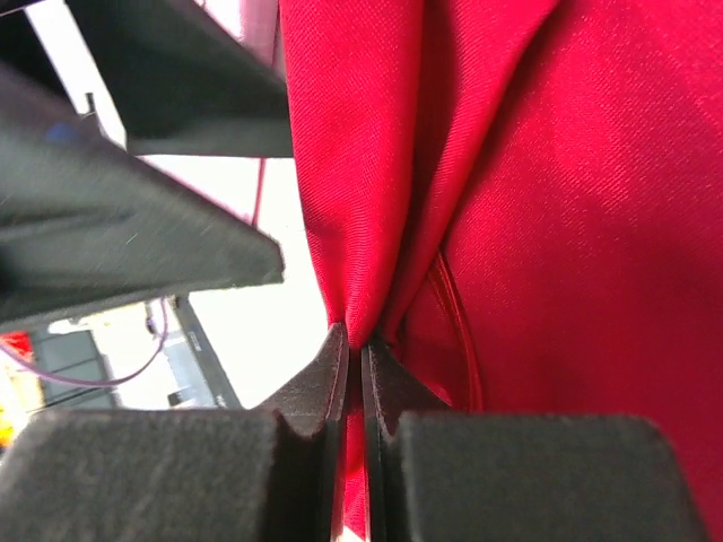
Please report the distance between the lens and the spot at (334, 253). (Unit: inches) 4.5 inches or so.
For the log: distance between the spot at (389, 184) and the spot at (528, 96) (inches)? approx 1.3 inches
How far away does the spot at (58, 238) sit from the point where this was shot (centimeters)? Its depth is about 9.9 centimeters.
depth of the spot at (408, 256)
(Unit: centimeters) Its depth is about 11.6 centimeters.
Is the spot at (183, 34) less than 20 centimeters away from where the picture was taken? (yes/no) Yes
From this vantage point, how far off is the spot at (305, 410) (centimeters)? I'd say 7.7 centimeters.
